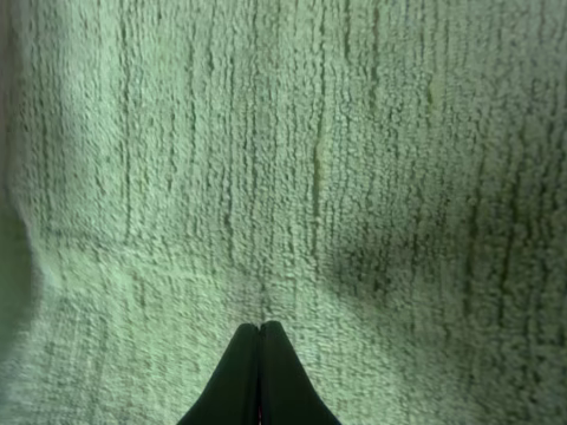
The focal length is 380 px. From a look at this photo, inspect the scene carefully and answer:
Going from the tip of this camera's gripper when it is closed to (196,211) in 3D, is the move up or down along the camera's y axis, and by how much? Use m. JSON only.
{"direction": "up", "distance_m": 0.035}

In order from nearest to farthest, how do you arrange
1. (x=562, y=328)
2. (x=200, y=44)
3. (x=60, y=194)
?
(x=562, y=328), (x=200, y=44), (x=60, y=194)

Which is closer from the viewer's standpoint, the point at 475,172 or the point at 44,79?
the point at 475,172

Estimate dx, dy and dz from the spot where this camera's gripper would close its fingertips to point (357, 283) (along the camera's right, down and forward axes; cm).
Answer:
(3.0, -1.3, 2.3)

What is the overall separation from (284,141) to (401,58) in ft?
0.130

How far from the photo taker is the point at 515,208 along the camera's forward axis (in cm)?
10.3

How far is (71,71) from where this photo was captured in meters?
0.143

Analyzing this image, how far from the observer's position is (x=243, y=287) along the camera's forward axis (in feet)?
0.420

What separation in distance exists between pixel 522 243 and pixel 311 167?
0.194ft

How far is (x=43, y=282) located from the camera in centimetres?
15.5

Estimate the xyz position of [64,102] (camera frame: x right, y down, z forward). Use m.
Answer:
(-0.087, -0.044, 0.145)

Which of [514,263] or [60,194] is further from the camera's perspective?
[60,194]

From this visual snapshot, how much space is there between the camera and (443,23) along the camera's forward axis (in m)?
0.104

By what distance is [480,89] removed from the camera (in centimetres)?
10.3

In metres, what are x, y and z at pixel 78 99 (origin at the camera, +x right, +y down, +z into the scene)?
(-0.080, -0.044, 0.142)

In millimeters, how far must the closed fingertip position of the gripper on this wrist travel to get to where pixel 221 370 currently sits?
27

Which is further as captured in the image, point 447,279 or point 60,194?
point 60,194

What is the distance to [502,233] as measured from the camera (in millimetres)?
105

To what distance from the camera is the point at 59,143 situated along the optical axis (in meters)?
0.147

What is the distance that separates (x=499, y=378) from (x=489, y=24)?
9.3cm

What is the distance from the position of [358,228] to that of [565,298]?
5.3cm

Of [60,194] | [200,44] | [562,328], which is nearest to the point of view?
[562,328]

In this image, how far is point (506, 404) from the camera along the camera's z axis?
107 mm

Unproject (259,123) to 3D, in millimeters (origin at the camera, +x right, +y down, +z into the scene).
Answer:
(-8, -28, 121)

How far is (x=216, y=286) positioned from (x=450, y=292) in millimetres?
73

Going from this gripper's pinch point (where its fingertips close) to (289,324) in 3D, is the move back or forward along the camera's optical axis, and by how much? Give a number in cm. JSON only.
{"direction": "forward", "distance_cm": 2.8}
